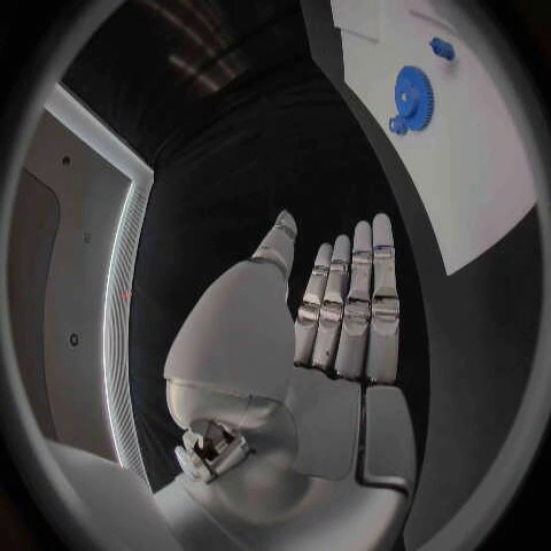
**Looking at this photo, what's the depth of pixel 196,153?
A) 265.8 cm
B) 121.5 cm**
B)

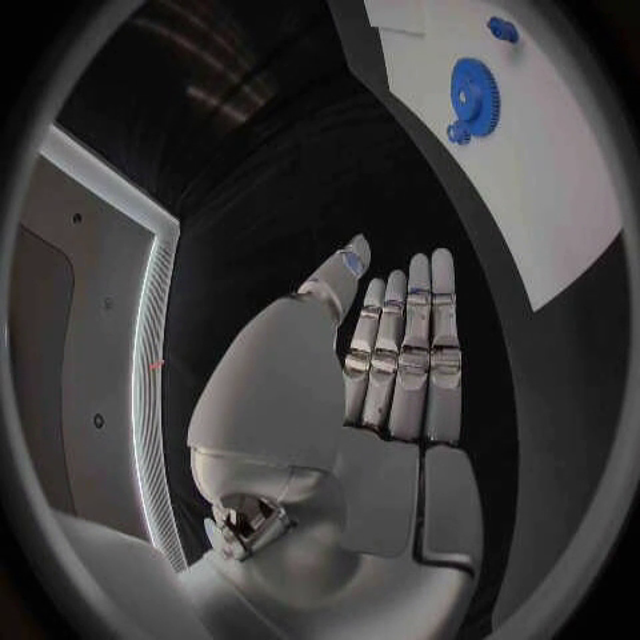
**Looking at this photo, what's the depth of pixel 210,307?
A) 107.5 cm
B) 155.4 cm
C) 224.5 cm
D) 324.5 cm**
A)

